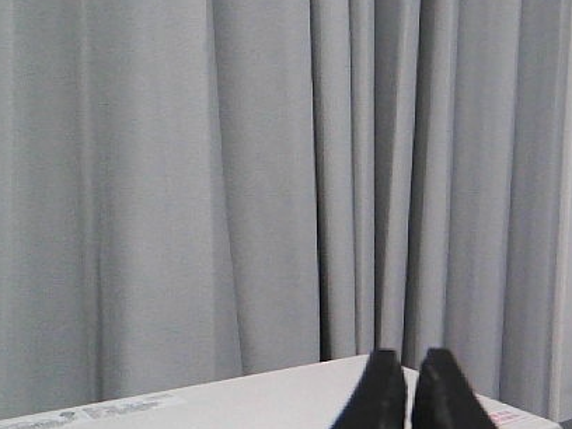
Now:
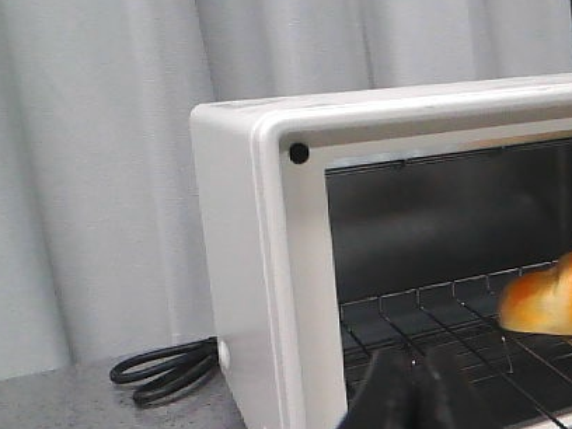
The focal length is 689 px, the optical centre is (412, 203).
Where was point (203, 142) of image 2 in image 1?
out of view
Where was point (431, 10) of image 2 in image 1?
[180, 272]
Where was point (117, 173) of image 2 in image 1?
out of view
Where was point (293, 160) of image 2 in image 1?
out of view
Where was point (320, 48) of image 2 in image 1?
[49, 308]
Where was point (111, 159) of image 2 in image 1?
out of view
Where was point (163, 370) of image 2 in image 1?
out of view
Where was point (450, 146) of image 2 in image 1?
out of view
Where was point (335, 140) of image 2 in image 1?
out of view
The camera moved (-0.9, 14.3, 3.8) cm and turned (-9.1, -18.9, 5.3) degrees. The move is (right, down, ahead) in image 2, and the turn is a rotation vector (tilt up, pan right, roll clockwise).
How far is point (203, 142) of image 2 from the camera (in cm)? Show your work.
In image 1: out of view, so can't triangulate
Depth ≈ 37.5 cm
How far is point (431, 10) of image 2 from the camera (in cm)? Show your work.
In image 1: (180, 272)
Lens distortion: small
Corrected for the turn = (180, 272) rotated by (9.1, 18.9, -5.3) degrees = (418, 170)
Parallax in y = 170 - 10 = 160 px
Pixels from centre = 170 - 203 = -33 px
Depth = (focal length × move down - pixels from centre × move ahead) / parallax = (689 × 14.3 - (-33) × 3.8) / 160 = (9852.7 - (-125.4)) / 160 = 9978.1 / 160 = 62.4 cm
